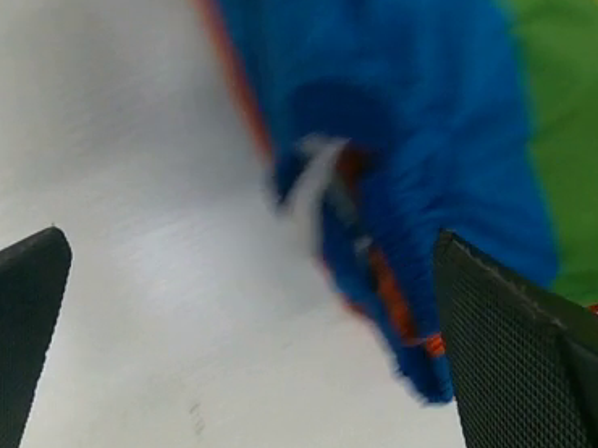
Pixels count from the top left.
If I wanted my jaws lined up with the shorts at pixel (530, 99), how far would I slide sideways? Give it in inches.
4.0 in right.
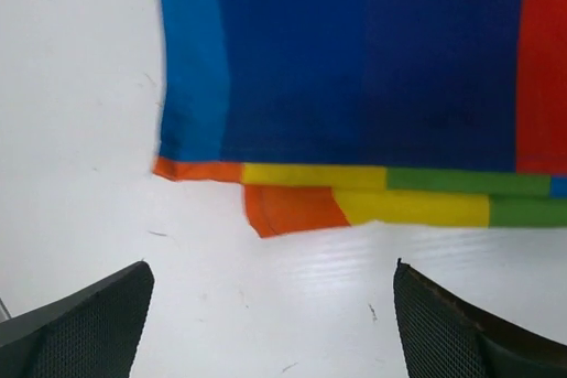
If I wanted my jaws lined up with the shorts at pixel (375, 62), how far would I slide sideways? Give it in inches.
1.9 in right.
